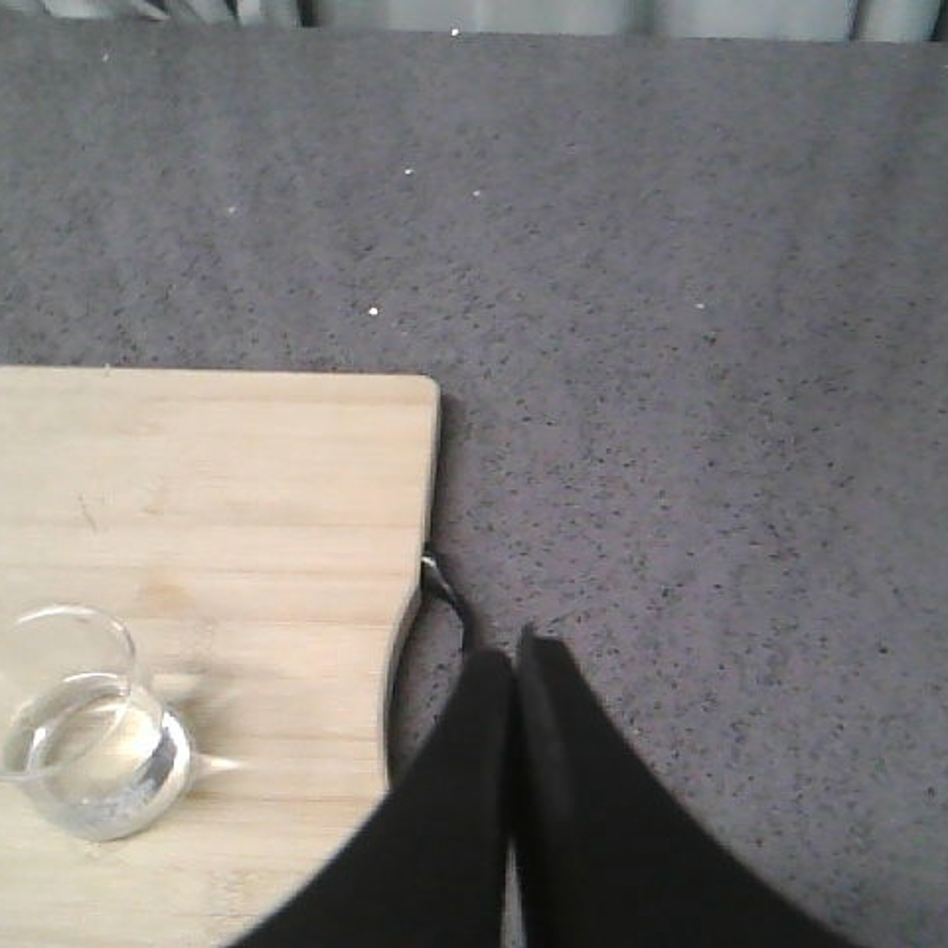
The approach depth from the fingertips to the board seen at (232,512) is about 23 centimeters.
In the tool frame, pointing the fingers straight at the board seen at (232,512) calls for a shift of 10 centimeters to the left and 8 centimeters down.
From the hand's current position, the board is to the left.
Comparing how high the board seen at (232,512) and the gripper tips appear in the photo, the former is higher.
